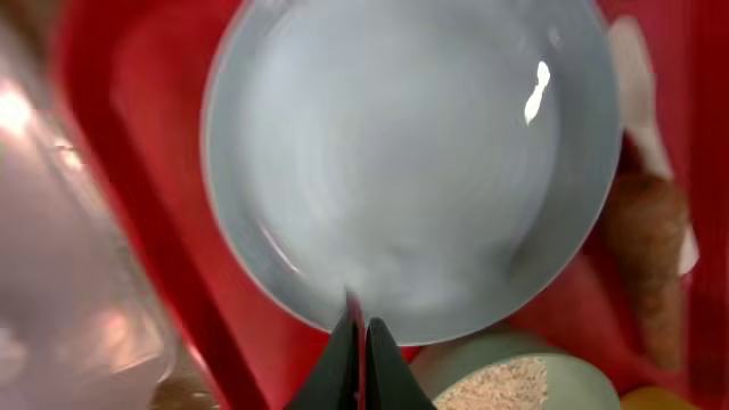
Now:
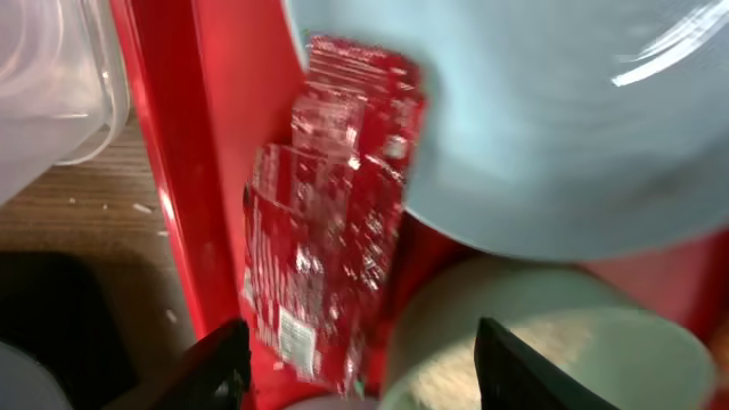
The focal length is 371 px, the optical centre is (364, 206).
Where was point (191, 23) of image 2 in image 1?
[199, 281]
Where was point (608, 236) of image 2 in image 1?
[502, 301]
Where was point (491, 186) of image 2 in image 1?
[413, 297]
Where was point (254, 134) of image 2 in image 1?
[255, 324]
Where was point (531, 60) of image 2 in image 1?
[398, 223]
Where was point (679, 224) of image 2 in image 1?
[540, 278]
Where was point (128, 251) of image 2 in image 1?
out of view
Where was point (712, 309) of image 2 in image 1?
[628, 310]
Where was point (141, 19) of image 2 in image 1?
[174, 295]
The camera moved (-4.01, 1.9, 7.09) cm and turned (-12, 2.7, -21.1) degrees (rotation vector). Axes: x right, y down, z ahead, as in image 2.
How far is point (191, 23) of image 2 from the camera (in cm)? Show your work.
In image 1: (199, 281)
Lens distortion: small
With the camera's turn undone = (199, 281) rotated by (12, -2.7, 21.1) degrees = (176, 136)
Parallax in y = 136 - 23 = 113 px
Pixels from centre = 136 - 206 = -70 px
Depth = (focal length × move down - pixels from centre × move ahead) / parallax = (371 × 1.9 - (-70) × 7.09) / 113 = (704.9 - (-496.3)) / 113 = 1201.2 / 113 = 10.6 cm
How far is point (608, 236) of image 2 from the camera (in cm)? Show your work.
In image 1: (502, 301)
Lens distortion: small
With the camera's turn undone = (502, 301) rotated by (12, -2.7, 21.1) degrees = (450, 260)
Parallax in x = 450 - 608 = -158 px
Pixels from centre = 450 - 364 = 86 px
Depth = (focal length × move right - pixels from centre × move ahead) / parallax = (371 × (-4.01) - 86 × 7.09) / (-158) = (-1487.71 - 609.74) / (-158) = -2097.45 / (-158) = 13.3 cm
